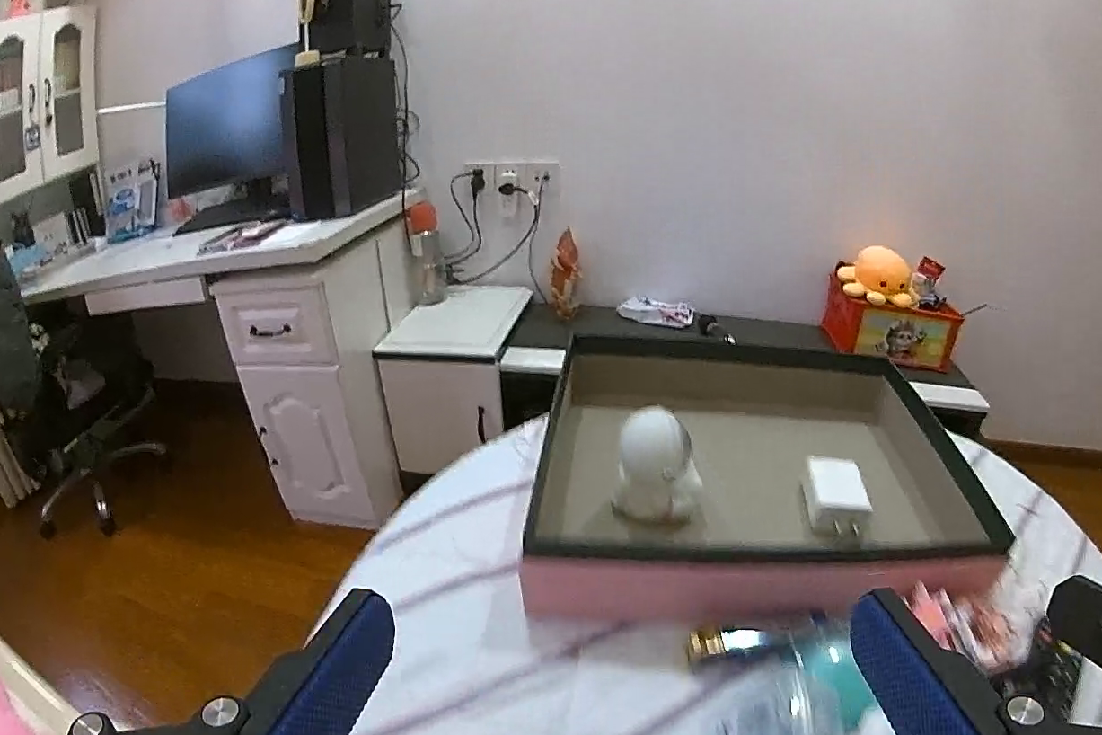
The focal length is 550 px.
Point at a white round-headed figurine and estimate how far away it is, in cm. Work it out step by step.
Location: (657, 488)
Opposite edges: (653, 523), (666, 410)
Span in the image = √((666 - 653)² + (523 - 410)²) = 114 px
Actual span ≈ 7.1 cm
Depth = focal length × actual span / span in the image = 550 × 7.1 / 114 = 34.3 cm
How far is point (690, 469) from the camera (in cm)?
35.1
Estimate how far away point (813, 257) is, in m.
1.367
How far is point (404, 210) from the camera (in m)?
1.236
